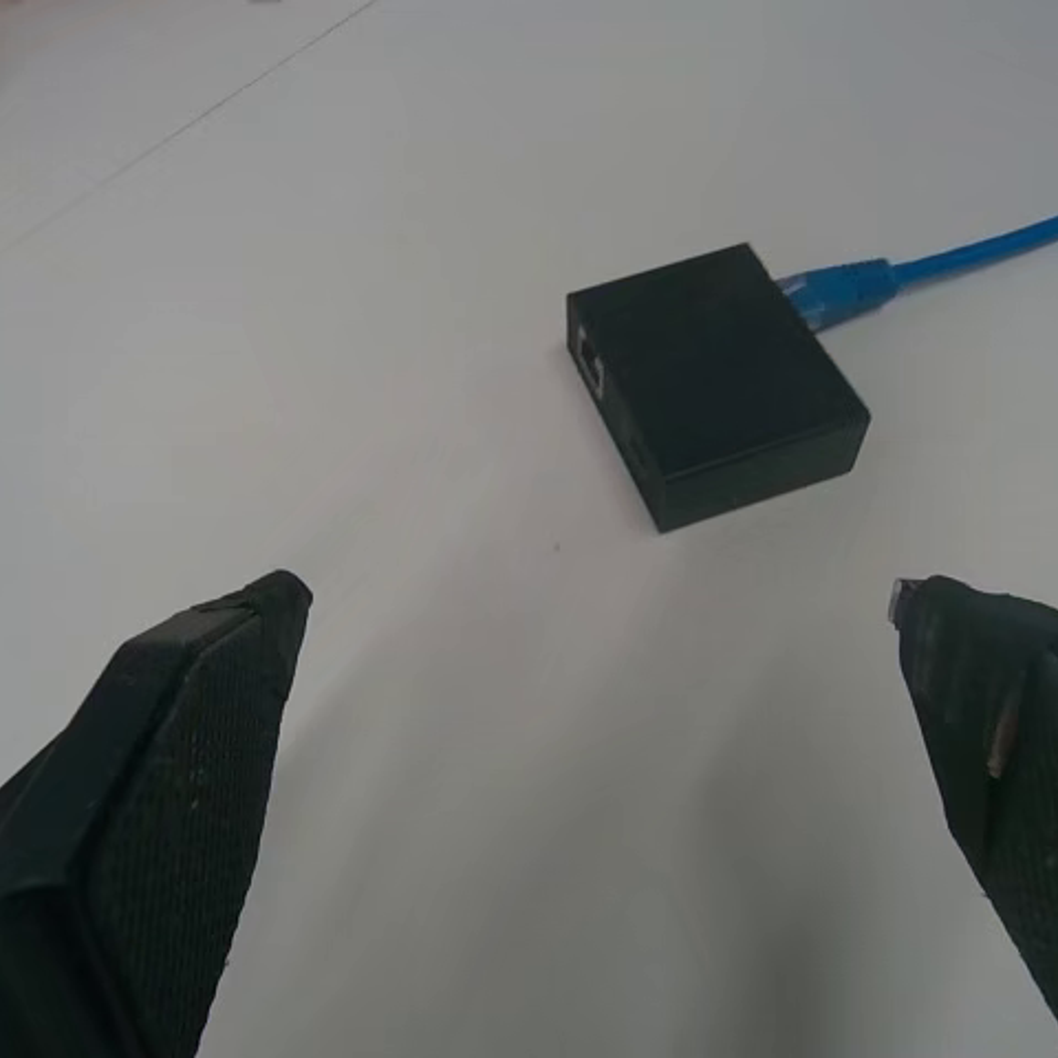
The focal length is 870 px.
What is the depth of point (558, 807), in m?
0.146
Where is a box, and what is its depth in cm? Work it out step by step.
Pixel: (713, 382)
Edges: (661, 267), (775, 494)
Apparent size = √((775 − 661)² + (494 − 267)²) = 254 px
True size ≈ 5.5 cm
Depth = focal length × true size / apparent size = 870 × 5.5 / 254 = 18.8 cm
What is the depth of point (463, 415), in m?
0.196
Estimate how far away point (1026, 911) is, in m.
0.074
